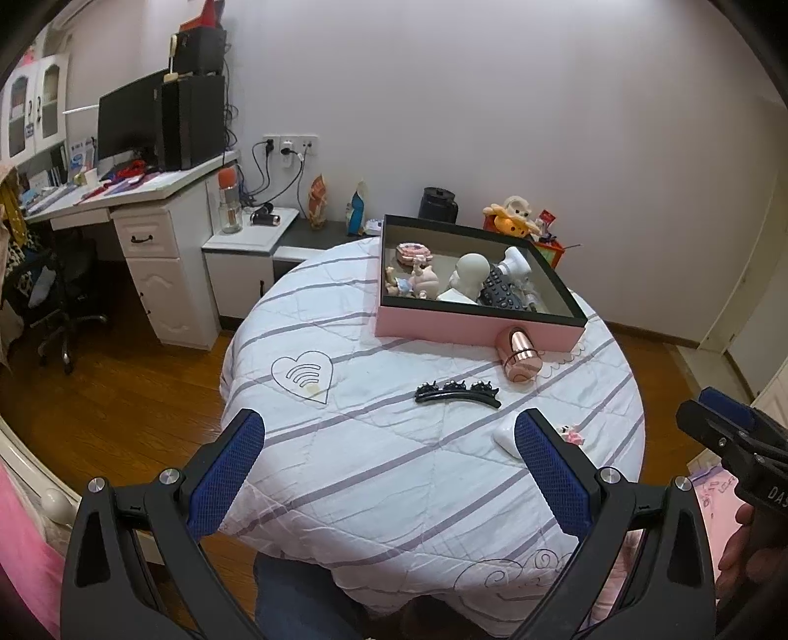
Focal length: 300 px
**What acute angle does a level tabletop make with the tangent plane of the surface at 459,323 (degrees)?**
85°

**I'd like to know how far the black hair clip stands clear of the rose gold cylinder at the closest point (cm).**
3.1 centimetres

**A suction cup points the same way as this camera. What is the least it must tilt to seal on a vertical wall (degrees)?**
40°

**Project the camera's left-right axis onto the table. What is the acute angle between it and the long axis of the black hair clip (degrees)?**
0°

